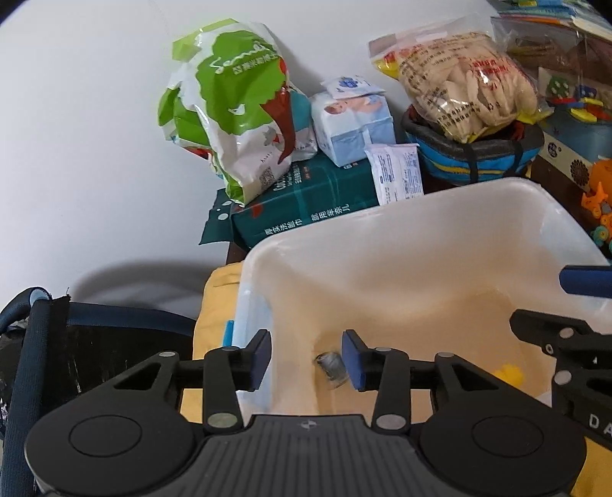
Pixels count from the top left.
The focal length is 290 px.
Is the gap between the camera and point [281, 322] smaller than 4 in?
no

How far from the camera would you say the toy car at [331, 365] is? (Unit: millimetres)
281 mm

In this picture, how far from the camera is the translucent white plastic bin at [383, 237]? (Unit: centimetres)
24 cm

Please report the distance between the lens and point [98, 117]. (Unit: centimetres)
41 cm

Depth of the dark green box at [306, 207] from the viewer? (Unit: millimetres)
417 mm

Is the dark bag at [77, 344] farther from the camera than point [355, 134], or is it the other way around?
the dark bag at [77, 344]

